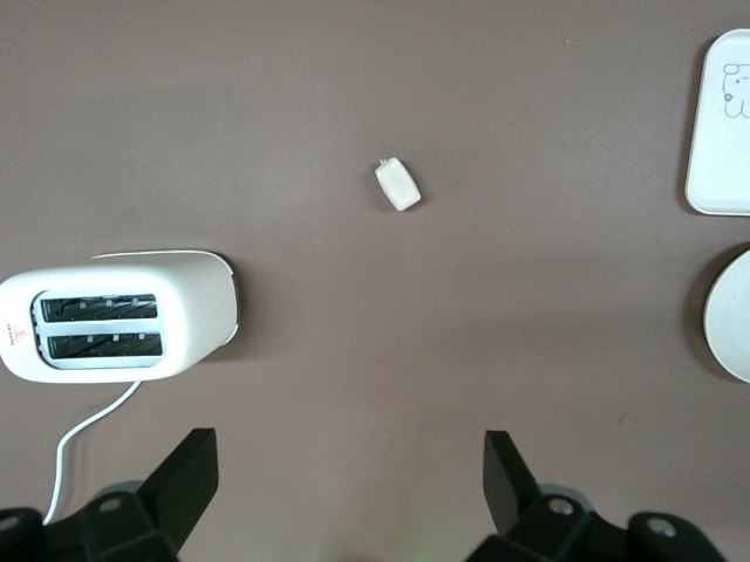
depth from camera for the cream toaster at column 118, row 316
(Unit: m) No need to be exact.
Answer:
Looks like 0.49 m.
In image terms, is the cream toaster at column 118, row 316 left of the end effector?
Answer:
Yes
